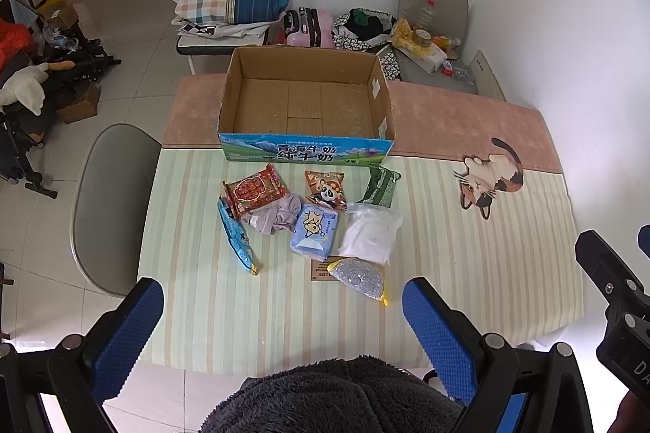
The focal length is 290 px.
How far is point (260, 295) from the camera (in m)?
0.507
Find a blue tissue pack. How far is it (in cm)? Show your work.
Position in the image: (315, 234)
Edges: (307, 256), (322, 207)
Span in the image = sqrt((322 - 307)**2 + (256 - 207)**2) = 51 px
True span ~ 9.4 cm
Distance from the camera = focal length * true span / span in the image = 290 * 9.4 / 51 = 53.5 cm
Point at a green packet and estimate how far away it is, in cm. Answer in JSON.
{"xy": [381, 180], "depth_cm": 54.5}
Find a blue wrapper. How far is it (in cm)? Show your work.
Position in the image: (236, 237)
Edges: (223, 197), (249, 273)
Span in the image = sqrt((249 - 223)**2 + (273 - 197)**2) = 80 px
True span ~ 15.2 cm
Distance from the camera = focal length * true span / span in the image = 290 * 15.2 / 80 = 55.1 cm
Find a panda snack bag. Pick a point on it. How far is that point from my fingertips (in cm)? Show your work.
Where the fingertips would meet: pixel (281, 269), depth ~ 13.1 cm
Panda snack bag: pixel (325, 188), depth ~ 54.3 cm
Forward = object depth - fingertip depth = 54.3 - 13.1 = 41.2 cm
Right of the fingertips ~ 8.2 cm
Down from the fingertips ~ -4.5 cm
Distance = sqrt(forward**2 + right**2 + down**2) = sqrt(41.2**2 + 8.2**2 + (-4.5)**2) = 42.2 cm
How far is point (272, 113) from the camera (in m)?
0.650
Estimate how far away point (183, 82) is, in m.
0.703
